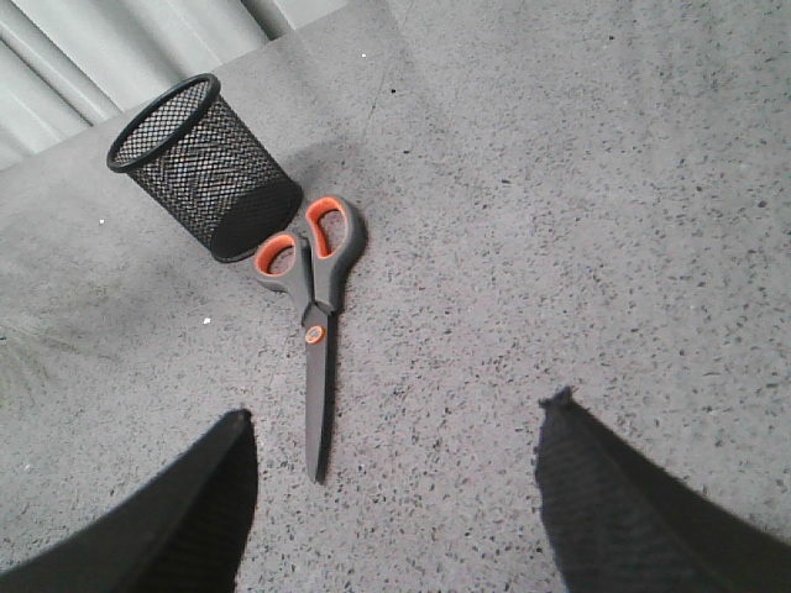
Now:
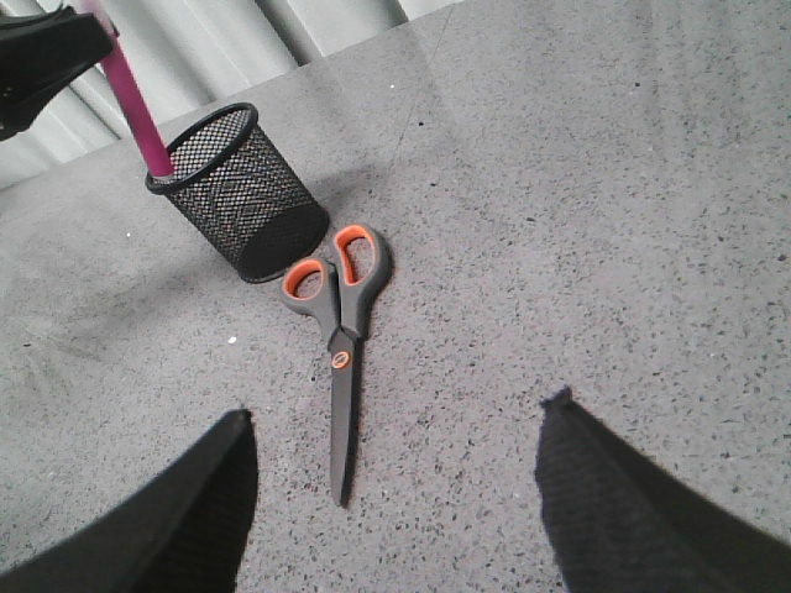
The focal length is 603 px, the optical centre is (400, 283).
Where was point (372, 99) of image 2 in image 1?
[344, 69]
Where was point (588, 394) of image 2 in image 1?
[566, 355]
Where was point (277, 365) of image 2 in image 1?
[251, 343]
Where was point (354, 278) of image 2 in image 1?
[327, 251]
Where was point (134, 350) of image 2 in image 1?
[108, 337]
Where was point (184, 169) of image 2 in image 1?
[148, 147]
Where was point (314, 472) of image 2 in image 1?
[290, 450]
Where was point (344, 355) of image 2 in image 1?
[317, 329]
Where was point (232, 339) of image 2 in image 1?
[206, 320]
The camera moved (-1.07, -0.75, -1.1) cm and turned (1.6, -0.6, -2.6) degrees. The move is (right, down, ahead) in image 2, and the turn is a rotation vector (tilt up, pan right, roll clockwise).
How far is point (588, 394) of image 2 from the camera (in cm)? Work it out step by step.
In image 1: (566, 355)
Lens distortion: small
Corrected for the turn = (566, 355) rotated by (-1.6, 0.6, 2.6) degrees = (570, 380)
Parallax in x = 570 − 588 = -18 px
Pixels from centre = 570 − 400 = 170 px
Depth = (focal length × move right − pixels from centre × move ahead) / parallax = (603 × (-1.07) − 170 × (-1.1)) / (-18) = (-645.21 − (-187)) / (-18) = -458.21 / (-18) = 25.5 cm
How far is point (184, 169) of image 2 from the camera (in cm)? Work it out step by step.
In image 1: (148, 147)
Lens distortion: small
Corrected for the turn = (148, 147) rotated by (-1.6, 0.6, 2.6) degrees = (163, 154)
Parallax in x = 163 − 184 = -21 px
Pixels from centre = 163 − 400 = -237 px
Depth = (focal length × move right − pixels from centre × move ahead) / parallax = (603 × (-1.07) − (-237) × (-1.1)) / (-21) = (-645.21 − 260.7) / (-21) = -905.91 / (-21) = 43.1 cm
